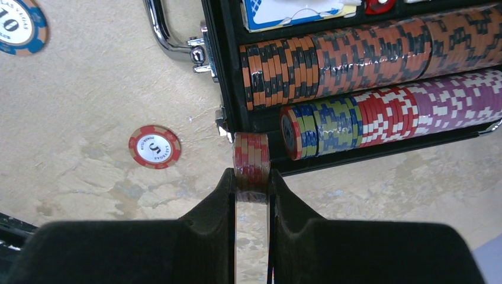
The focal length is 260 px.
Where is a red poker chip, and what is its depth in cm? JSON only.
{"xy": [154, 142], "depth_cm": 20.3}
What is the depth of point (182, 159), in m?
0.217
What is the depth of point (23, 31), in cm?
15.3
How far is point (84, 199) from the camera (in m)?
0.224
